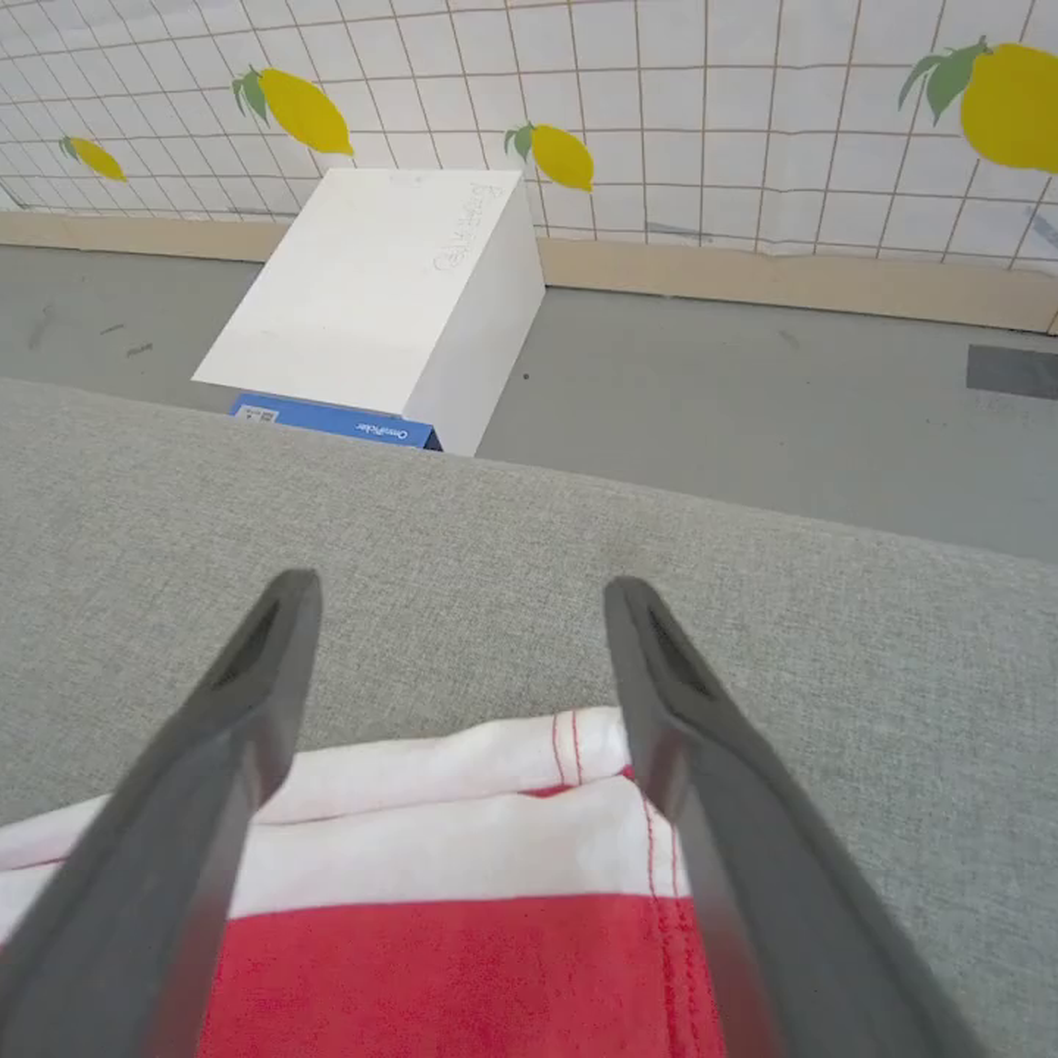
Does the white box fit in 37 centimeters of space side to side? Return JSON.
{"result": true}
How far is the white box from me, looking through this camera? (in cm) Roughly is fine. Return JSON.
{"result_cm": 64}
